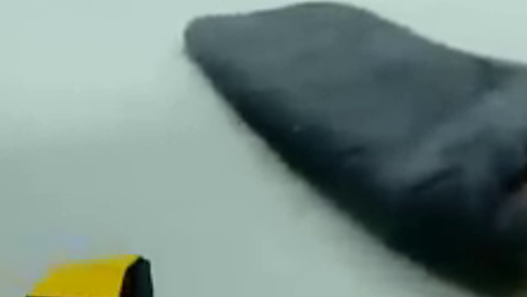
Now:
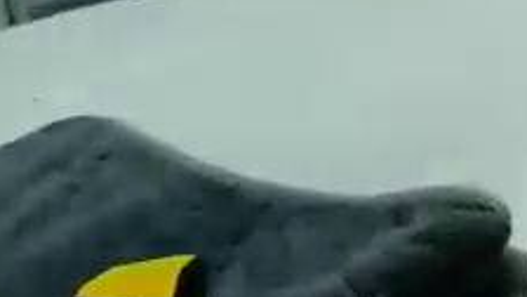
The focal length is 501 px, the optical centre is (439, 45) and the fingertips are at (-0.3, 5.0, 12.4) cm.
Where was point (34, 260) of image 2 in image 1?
[313, 82]
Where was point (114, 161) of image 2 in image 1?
[379, 30]
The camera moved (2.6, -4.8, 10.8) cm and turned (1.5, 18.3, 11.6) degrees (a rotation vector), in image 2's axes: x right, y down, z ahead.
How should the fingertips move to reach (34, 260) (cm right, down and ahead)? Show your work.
In image 1: (313, 82)
Lens distortion: too large to triangulate
Estimated depth ≈ 15.9 cm
Right of the camera ≈ -18.8 cm
Down from the camera ≈ 10.0 cm
From the fingertips = (right, down, depth) − fingertips = (-18.8, 10.0, 15.9) − (-0.3, 5.0, 12.4) = (-18.5, 5.0, 3.5) cm
Between the fingers? no
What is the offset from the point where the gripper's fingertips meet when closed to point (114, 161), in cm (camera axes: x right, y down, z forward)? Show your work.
In image 1: (379, 30)
Lens distortion: too large to triangulate
Estimated depth ≈ 25.0 cm
Right of the camera ≈ -19.6 cm
Down from the camera ≈ 7.0 cm
From the fingertips = (right, down, depth) − fingertips = (-19.6, 7.0, 25.0) − (-0.3, 5.0, 12.4) = (-19.3, 2.0, 12.6) cm
Between the fingers? no
